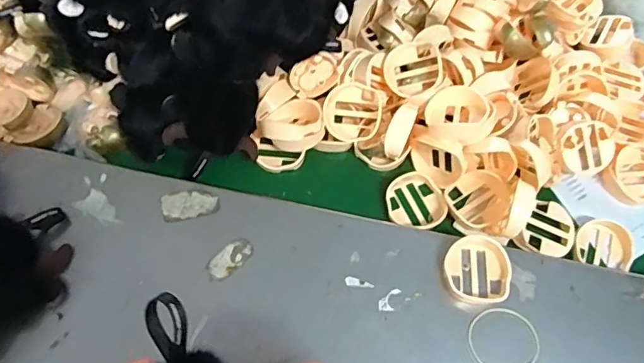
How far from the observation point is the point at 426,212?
46.3 cm

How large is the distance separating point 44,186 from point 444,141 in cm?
35.2

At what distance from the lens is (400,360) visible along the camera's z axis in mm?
383

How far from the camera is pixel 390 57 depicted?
473 millimetres

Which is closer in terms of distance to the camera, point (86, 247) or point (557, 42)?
point (86, 247)

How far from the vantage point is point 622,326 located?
0.397 m

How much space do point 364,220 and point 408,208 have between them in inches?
2.14

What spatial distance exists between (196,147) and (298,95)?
0.363 ft

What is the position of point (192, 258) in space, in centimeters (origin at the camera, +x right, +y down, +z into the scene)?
(-10.7, 6.4, 40.5)

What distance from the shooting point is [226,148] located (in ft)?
1.489

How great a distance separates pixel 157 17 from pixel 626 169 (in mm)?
489

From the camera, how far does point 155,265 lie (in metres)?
0.401

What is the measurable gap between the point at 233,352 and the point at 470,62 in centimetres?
34.3

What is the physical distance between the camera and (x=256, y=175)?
46.9 cm

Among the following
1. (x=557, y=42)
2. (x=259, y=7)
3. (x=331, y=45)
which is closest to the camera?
(x=259, y=7)

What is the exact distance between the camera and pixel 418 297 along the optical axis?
40.3 cm

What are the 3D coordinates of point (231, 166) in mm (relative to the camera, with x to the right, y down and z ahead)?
(-87, -15, 462)

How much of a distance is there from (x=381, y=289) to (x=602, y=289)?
193 millimetres

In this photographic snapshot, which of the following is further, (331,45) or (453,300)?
(331,45)

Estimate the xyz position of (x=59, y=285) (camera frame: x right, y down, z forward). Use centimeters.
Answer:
(-20.9, 8.3, 38.9)

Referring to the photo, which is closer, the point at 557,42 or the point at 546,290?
the point at 546,290

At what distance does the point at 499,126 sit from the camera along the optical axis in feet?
1.466

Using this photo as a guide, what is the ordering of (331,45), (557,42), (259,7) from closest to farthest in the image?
(259,7) < (331,45) < (557,42)
